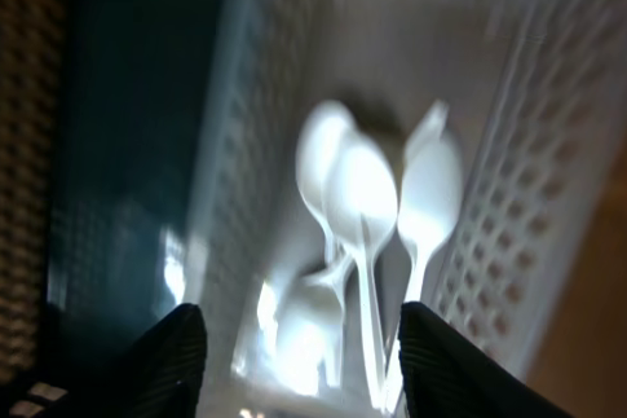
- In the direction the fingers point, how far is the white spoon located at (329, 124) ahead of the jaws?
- 5 inches
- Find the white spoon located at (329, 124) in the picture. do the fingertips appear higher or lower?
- lower
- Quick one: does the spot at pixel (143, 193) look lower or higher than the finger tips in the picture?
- higher
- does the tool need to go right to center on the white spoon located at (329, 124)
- yes
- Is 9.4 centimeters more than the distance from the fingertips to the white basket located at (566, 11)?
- no
